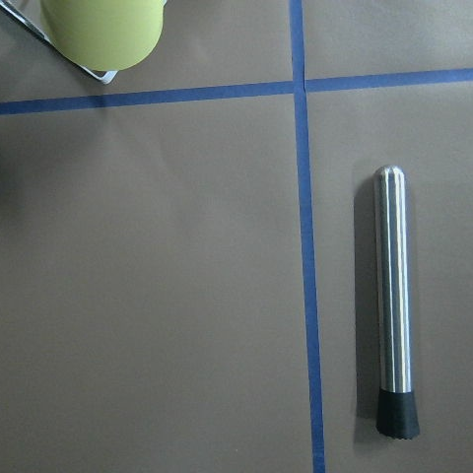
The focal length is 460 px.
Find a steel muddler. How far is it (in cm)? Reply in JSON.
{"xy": [393, 304], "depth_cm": 35.0}
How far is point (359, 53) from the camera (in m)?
0.358
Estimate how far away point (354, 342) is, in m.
0.371
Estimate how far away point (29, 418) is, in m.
0.384
